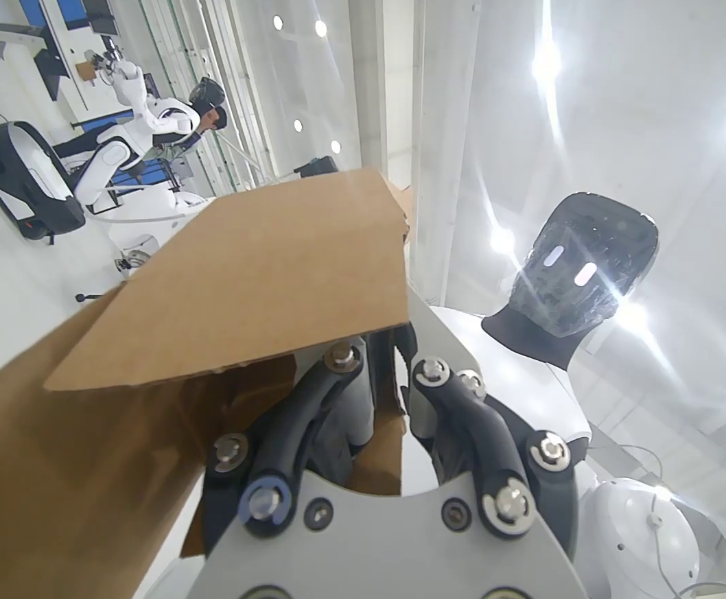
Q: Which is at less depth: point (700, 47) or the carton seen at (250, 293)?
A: carton seen at (250, 293)
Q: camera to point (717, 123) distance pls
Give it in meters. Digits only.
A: 2.241
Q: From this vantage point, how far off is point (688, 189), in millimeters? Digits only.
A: 2607
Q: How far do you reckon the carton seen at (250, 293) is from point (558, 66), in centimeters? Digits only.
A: 411.7
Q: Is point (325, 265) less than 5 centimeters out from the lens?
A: no
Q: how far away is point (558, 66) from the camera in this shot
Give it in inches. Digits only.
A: 114.0
